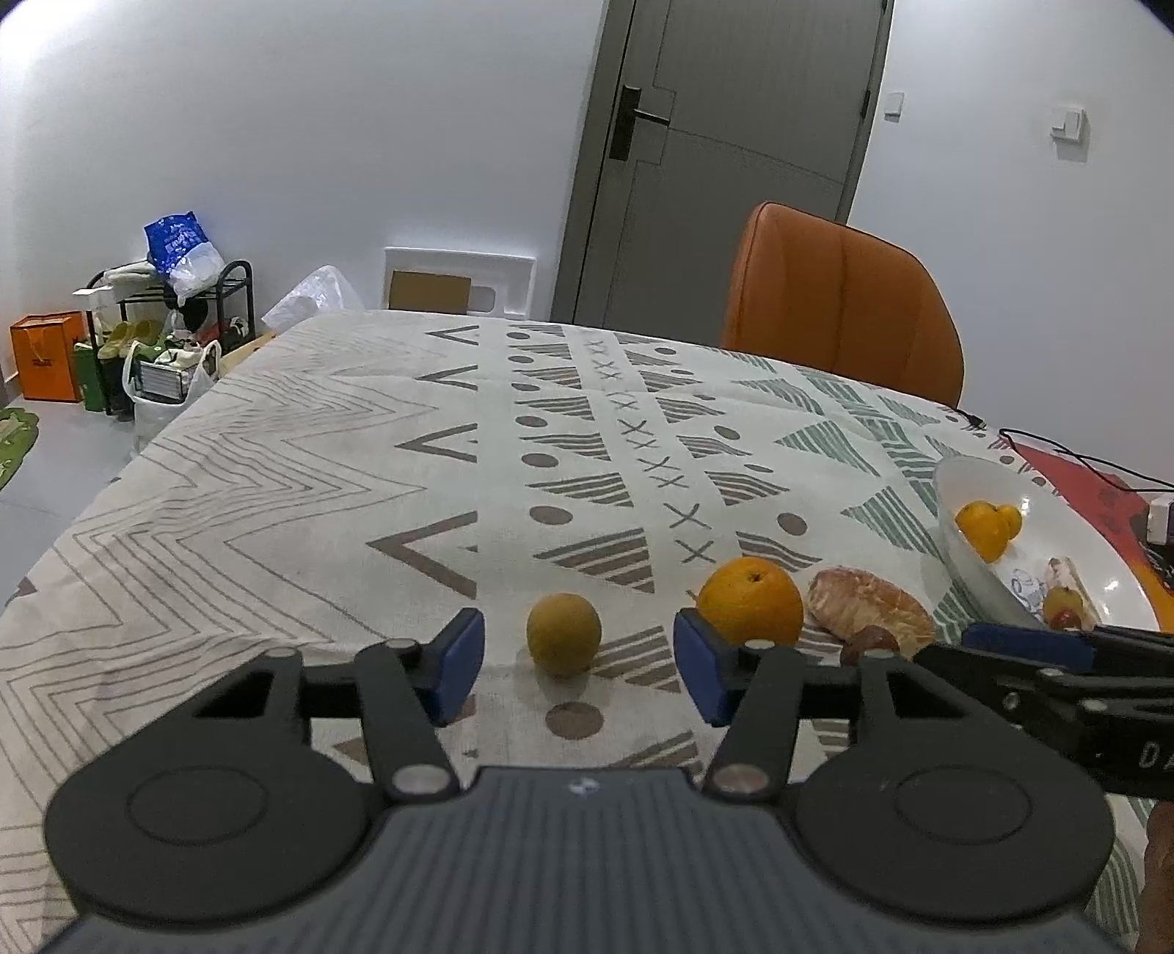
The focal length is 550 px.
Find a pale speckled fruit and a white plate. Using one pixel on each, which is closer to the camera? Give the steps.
Pale speckled fruit: at (564, 630), depth ≈ 17.2 cm
White plate: at (992, 597), depth ≈ 20.6 cm
Compare the depths: 17.2 < 20.6
Answer: pale speckled fruit
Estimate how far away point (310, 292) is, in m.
1.315
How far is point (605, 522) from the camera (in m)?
0.236
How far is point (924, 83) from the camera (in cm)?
99.8
